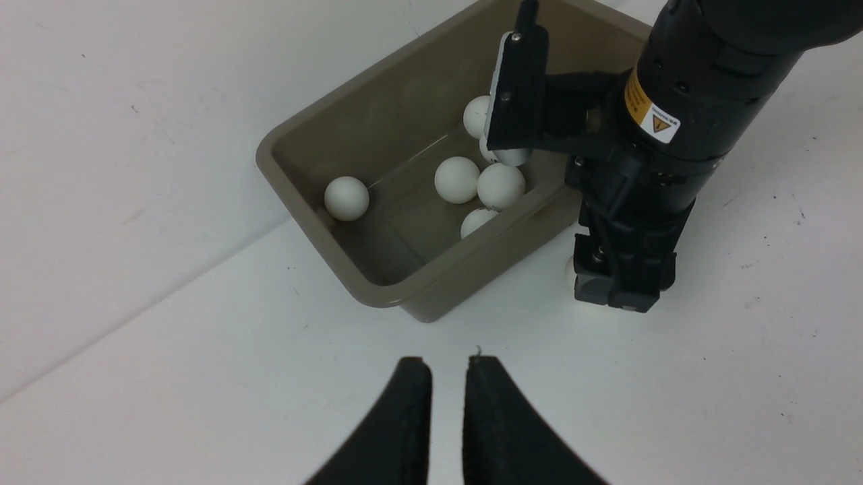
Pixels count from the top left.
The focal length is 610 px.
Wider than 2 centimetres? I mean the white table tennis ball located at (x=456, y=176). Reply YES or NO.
YES
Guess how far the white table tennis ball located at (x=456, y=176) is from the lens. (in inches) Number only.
20.0
